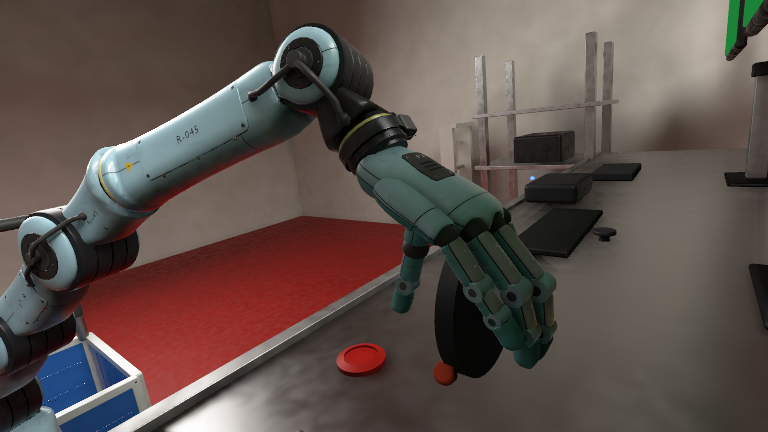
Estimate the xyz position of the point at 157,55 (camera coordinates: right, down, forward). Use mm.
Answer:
(-2634, -1867, 4492)

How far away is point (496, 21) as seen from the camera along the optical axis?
3715 mm

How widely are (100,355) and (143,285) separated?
2944mm

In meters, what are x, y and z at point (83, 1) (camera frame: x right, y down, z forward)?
(-3.058, -2.183, 3.931)

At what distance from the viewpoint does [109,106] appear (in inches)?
163.68

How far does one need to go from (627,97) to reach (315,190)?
4.162 meters

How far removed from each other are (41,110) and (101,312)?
210.9 cm

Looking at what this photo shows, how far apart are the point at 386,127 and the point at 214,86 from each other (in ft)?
17.881

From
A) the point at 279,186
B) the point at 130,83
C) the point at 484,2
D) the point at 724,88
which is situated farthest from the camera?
the point at 279,186

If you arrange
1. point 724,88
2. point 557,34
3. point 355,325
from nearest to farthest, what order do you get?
point 355,325, point 724,88, point 557,34

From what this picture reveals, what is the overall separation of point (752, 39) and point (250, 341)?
4008 millimetres

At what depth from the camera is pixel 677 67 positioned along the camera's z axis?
2.976 metres

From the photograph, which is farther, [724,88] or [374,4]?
[374,4]

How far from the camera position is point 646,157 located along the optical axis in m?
2.453

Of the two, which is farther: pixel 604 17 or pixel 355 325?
pixel 604 17

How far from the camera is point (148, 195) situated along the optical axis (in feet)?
1.463

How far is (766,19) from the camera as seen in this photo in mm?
879

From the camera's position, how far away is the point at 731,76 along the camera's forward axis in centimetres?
280.4

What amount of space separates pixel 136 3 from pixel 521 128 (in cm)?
440.1

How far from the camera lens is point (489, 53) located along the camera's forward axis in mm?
3828

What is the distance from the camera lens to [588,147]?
2.566 m

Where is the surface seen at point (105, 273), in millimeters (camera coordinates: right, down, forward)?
(-383, 79, 531)

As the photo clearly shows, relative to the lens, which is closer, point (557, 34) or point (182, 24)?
point (557, 34)
